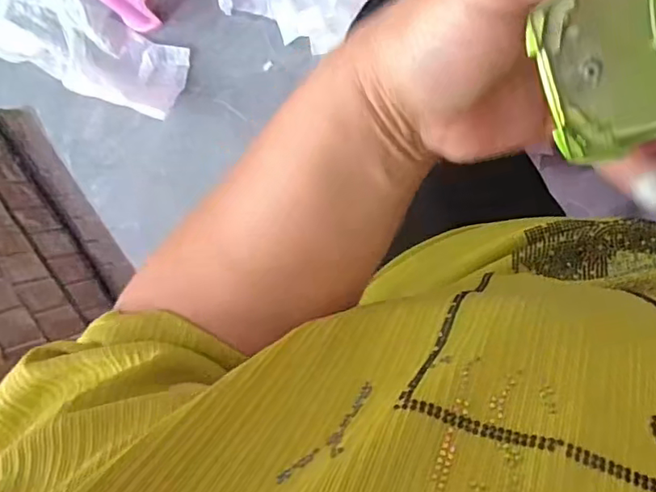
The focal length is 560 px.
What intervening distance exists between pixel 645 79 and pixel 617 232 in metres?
0.190

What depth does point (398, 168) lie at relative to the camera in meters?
0.214

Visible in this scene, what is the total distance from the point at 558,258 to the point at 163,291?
0.224 meters

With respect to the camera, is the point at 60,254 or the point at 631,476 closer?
the point at 631,476

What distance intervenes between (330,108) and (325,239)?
56mm

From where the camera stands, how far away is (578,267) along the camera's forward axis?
12.80 inches

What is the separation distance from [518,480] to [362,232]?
0.113 meters

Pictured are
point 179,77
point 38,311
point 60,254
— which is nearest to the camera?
point 38,311

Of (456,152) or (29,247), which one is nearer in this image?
(456,152)

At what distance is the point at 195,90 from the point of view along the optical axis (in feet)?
3.481

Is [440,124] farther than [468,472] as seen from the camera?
Yes

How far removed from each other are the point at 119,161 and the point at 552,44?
1041mm

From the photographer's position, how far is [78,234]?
61.2 cm

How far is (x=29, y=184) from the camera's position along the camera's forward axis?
0.597 m

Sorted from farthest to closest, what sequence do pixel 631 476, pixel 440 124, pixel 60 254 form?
pixel 60 254 → pixel 440 124 → pixel 631 476

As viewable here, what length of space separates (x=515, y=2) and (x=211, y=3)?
3.229 ft

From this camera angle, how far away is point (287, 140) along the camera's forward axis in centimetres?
21.9

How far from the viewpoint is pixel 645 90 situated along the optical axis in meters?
0.165

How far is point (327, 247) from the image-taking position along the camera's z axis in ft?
0.775

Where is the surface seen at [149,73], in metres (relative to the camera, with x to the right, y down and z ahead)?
(-0.317, -0.318, 1.055)

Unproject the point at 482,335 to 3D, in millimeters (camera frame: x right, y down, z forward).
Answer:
(54, 30, 188)

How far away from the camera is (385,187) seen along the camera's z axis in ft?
0.713

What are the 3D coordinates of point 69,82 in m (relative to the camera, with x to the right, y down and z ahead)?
(-0.470, -0.306, 1.089)
